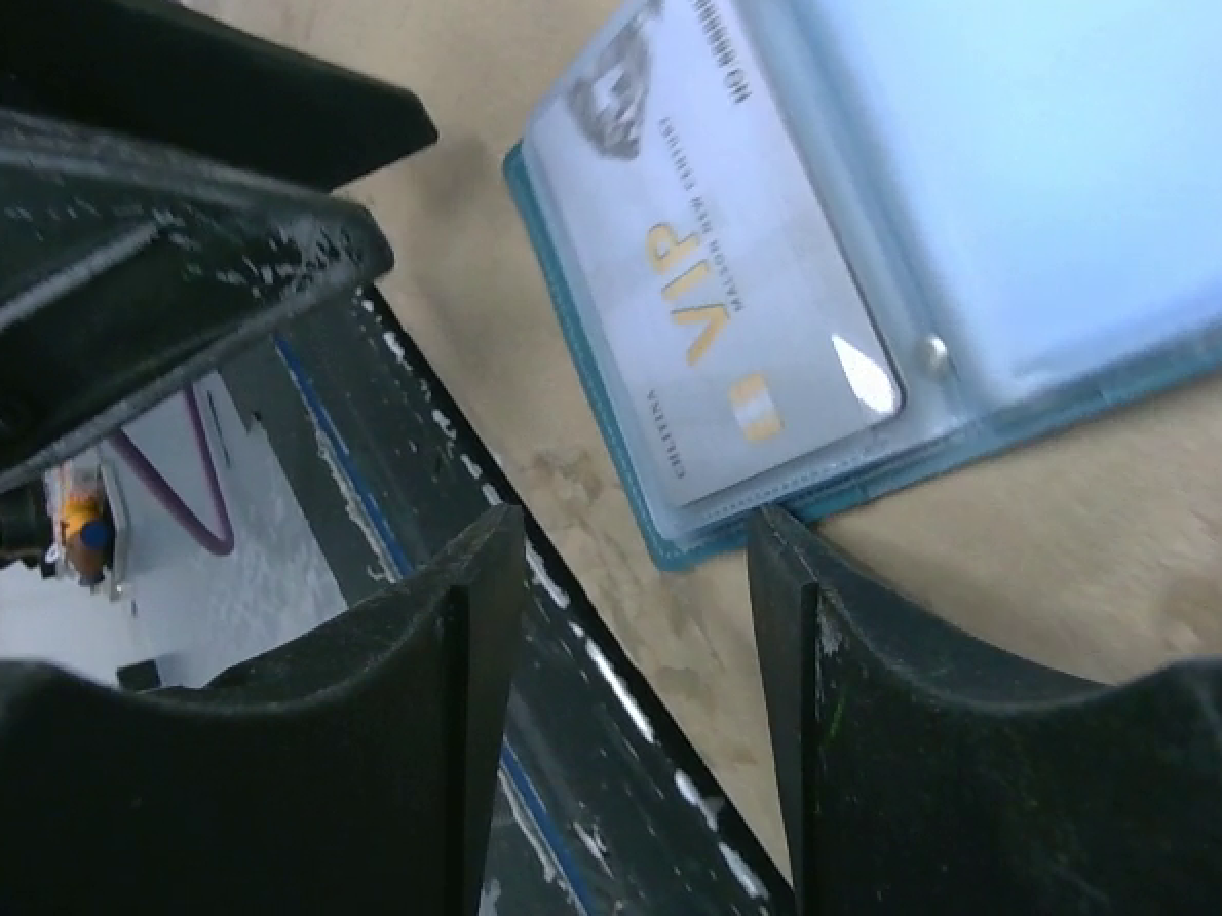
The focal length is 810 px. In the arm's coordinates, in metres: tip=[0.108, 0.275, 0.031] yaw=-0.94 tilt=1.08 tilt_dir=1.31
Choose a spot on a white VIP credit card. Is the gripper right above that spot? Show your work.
White VIP credit card: at (748, 362)
Where the gripper would land: (684, 509)
Offset right in the picture ≈ 0.018 m
Offset up in the picture ≈ 0.029 m
Picture right, in the arm's axes = (cos(yaw), sin(yaw)) = (cos(-0.94), sin(-0.94)) = (0.590, -0.808)
Picture up, in the arm's axes = (-sin(yaw), cos(yaw)) = (0.808, 0.590)
Move = offset right · picture right + offset up · picture up = 0.018 · (0.590, -0.808) + 0.029 · (0.808, 0.590) = (0.034, 0.003) m
Target = tip + move = (0.108, 0.275) + (0.034, 0.003) = (0.142, 0.278) m
Distance to move = √(0.034² + 0.003²) = 0.034 m
Lined up (within 0.02 m)? 0.034 ≥ 0.02, so no
